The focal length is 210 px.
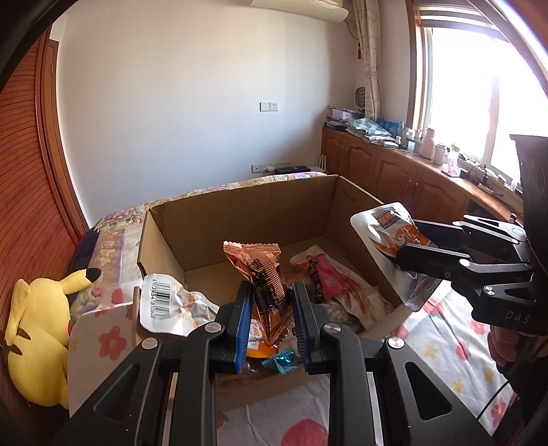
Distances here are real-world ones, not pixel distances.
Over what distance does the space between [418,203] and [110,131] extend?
75.59 inches

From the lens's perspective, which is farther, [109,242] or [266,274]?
[109,242]

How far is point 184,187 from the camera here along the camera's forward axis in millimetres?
1455

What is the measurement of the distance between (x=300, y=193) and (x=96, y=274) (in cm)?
53.7

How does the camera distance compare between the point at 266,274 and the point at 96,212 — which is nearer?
the point at 266,274

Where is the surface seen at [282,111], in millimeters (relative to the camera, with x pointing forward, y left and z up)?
(1397, -70, 912)

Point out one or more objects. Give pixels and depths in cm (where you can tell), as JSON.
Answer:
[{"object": "open cardboard box", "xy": [239, 219], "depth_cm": 28.8}, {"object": "floral bedsheet", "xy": [428, 346], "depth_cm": 18.3}, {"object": "white barcode bag", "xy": [171, 305]}, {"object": "pink packet", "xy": [328, 278], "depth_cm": 26.0}, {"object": "yellow plush toy", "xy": [34, 336]}, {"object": "shiny copper-brown snack packet", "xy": [265, 271], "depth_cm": 11.5}]

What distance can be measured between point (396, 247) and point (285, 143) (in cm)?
160.5

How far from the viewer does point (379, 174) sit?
1.19 meters

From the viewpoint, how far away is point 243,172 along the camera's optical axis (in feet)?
5.17

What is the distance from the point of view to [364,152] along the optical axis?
125.6 centimetres

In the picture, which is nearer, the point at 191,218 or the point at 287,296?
the point at 287,296

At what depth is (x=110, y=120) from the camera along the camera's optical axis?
93.8cm

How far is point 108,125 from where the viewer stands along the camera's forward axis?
0.95 metres

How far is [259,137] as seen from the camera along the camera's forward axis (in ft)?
4.79

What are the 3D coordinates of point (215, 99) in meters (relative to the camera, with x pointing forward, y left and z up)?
(1.179, 0.382, 0.895)

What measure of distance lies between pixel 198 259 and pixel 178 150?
1.28 m

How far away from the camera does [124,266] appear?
52.2 cm
